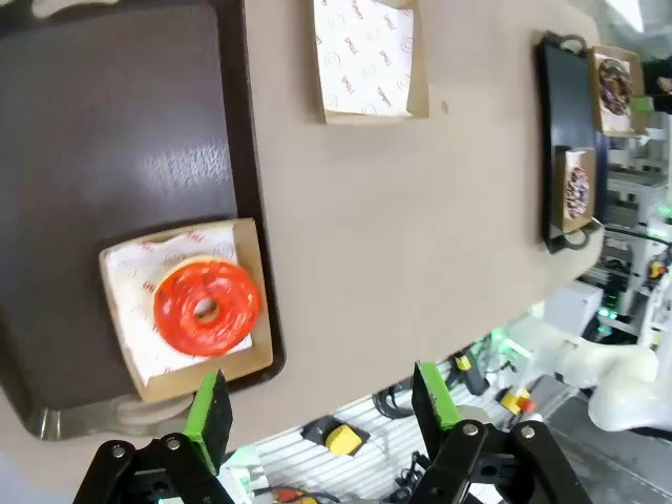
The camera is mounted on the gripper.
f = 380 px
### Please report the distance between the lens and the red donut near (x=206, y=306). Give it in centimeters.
32 centimeters

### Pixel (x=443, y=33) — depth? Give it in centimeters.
41 centimeters

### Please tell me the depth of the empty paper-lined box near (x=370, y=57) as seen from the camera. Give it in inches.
14 inches

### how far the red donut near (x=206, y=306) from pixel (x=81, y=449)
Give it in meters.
0.23 meters

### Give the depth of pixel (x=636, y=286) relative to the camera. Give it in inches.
69 inches

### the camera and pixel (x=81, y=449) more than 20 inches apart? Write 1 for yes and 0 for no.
0

